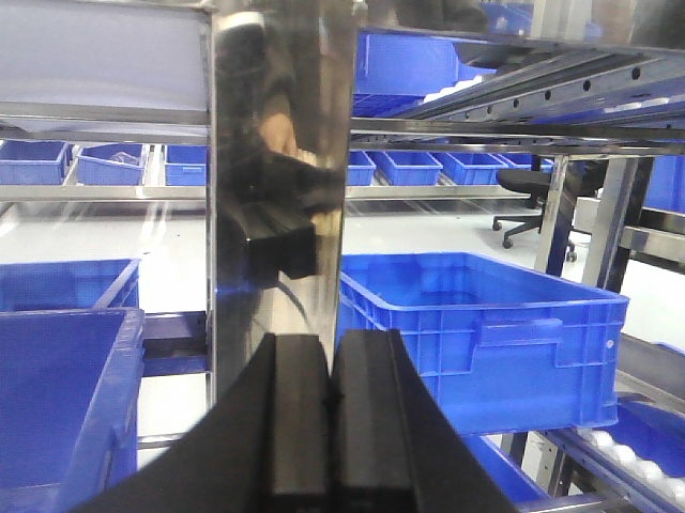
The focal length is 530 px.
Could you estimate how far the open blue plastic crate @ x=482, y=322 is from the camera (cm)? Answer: 60.0
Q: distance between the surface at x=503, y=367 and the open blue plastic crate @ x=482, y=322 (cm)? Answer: 6.6
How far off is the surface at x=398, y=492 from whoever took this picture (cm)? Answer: 7.1
